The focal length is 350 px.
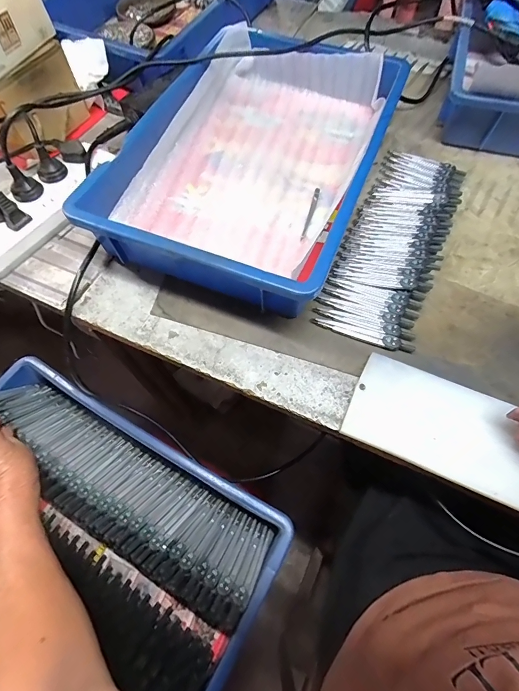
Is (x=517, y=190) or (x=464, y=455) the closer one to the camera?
(x=464, y=455)

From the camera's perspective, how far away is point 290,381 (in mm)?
366

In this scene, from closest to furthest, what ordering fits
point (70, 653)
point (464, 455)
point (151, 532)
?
point (70, 653)
point (464, 455)
point (151, 532)

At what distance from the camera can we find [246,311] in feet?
1.313

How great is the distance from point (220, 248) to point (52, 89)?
13.68 inches

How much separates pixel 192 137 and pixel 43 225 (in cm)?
24.1

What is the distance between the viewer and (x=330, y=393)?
35.9 cm

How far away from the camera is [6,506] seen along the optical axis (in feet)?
1.058

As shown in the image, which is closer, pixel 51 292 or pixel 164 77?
pixel 51 292

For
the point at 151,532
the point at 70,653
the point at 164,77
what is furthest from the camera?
the point at 164,77

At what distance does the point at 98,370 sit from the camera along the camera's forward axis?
2.841ft

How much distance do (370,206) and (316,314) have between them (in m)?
0.185

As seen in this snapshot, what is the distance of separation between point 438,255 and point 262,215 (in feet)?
0.712

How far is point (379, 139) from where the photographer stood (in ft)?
1.321

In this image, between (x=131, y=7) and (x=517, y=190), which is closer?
(x=517, y=190)

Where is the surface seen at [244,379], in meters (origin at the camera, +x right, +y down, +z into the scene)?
(-0.015, 0.035, 0.368)

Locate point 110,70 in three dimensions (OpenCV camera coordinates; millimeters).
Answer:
(-230, -427, 543)

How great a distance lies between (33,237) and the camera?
427 millimetres

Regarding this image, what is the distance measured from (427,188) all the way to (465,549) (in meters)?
0.432

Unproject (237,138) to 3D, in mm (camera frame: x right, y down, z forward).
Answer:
(-33, -306, 519)

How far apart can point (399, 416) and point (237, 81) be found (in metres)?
0.570

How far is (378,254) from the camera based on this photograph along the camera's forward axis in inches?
16.74

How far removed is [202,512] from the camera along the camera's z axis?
41.8cm
